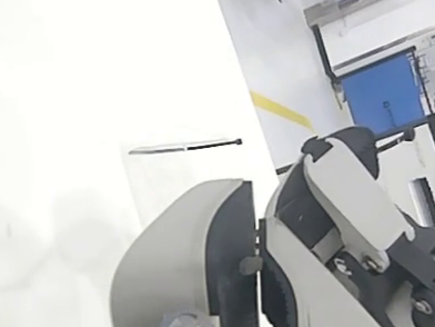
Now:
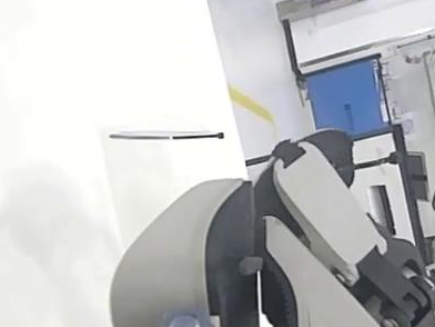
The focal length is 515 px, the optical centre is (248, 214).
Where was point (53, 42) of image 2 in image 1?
[67, 73]
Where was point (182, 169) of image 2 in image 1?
[211, 182]
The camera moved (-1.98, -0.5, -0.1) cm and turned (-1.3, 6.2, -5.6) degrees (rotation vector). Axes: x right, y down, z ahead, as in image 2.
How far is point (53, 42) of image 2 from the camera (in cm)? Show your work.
In image 1: (67, 73)
Lens distortion: small
Corrected for the turn = (67, 73) rotated by (1.3, -6.2, 5.6) degrees = (16, 33)
Parallax in x = 16 - 53 = -37 px
Pixels from centre = 16 - 248 = -232 px
Depth = (focal length * move right - pixels from centre * move ahead) / parallax = (515 * (-1.98) - (-232) * (-0.1)) / (-37) = (-1019.7 - 23.2) / (-37) = -1042.9 / (-37) = 28.2 cm
